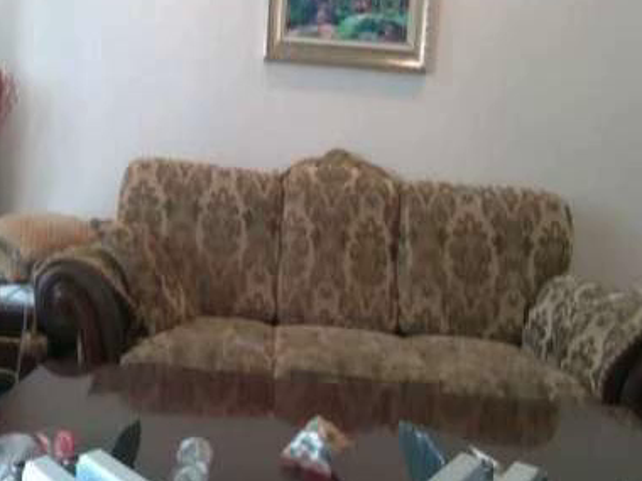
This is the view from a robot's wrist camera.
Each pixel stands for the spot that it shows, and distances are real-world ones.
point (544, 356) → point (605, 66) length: 125.7 cm
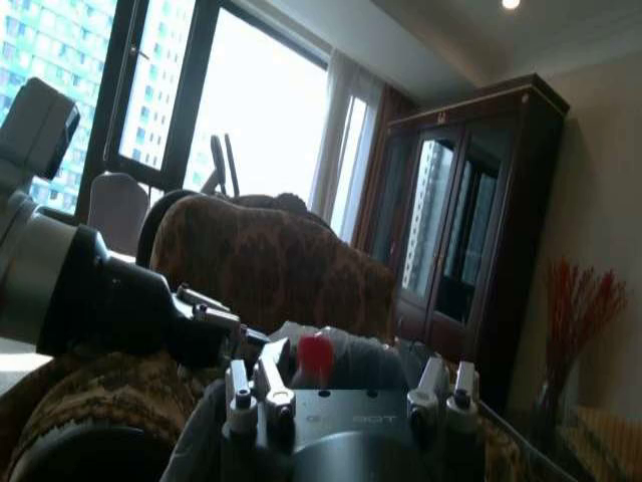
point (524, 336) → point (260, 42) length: 259.2 cm
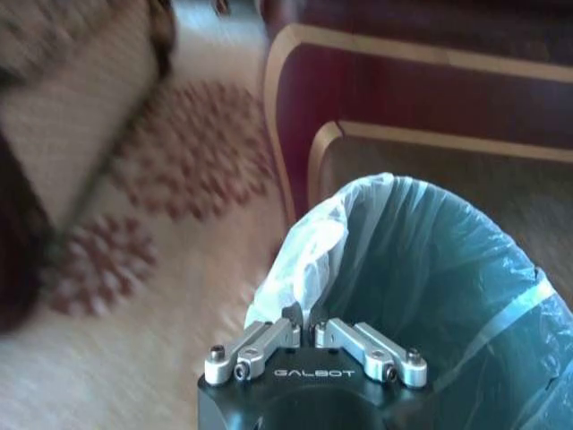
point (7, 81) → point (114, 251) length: 32.7 cm
